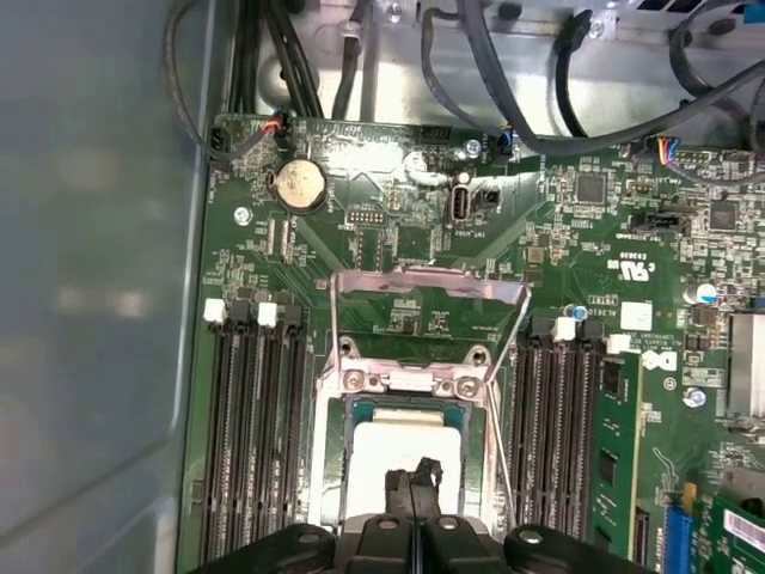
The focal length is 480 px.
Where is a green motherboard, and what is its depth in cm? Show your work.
Location: (577, 266)
Edges: (195, 345), (730, 346)
Span in pixels = sqrt((730 - 195)**2 + (346 - 345)**2) = 535 px
Physical span ~ 22.6 cm
Distance = focal length * physical span / span in pixels = 480 * 22.6 / 535 = 20.3 cm
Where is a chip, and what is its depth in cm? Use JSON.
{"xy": [591, 185], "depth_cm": 20.2}
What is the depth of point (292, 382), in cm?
19.5
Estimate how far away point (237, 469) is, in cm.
19.3
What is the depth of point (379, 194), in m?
0.20
